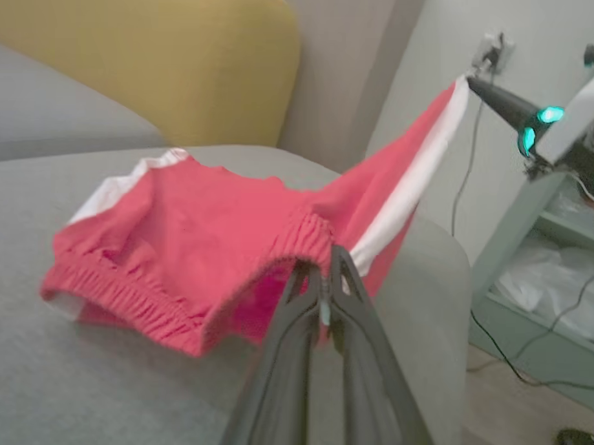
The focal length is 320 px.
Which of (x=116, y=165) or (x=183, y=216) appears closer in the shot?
(x=183, y=216)

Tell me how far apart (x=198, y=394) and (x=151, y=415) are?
0.023 metres

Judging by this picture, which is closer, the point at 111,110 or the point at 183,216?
the point at 183,216

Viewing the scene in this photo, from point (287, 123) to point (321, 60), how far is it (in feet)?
0.630

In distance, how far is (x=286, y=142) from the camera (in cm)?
95.9

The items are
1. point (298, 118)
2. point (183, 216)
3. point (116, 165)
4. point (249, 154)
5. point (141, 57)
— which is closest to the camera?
point (183, 216)

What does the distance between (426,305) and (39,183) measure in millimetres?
388

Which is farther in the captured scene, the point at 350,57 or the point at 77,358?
the point at 350,57

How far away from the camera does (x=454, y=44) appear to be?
0.906 metres

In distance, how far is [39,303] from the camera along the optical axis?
182mm

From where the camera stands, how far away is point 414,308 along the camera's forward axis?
304mm

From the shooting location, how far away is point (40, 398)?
0.463 ft

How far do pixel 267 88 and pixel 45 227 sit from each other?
0.634m

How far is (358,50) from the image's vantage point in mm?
797

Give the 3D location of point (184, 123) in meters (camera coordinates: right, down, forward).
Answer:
(-0.241, -0.213, 0.707)

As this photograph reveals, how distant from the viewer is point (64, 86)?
26.99 inches

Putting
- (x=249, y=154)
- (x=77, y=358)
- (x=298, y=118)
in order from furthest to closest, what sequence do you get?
(x=298, y=118) > (x=249, y=154) > (x=77, y=358)

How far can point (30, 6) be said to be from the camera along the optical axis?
0.871 m

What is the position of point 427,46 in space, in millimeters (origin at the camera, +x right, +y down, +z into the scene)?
(398, -540, 940)

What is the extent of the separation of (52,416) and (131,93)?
77.0 cm

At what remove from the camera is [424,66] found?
958mm

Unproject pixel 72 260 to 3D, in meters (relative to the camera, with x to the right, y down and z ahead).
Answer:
(-0.103, 0.018, 0.151)

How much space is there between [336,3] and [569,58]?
25.25 inches
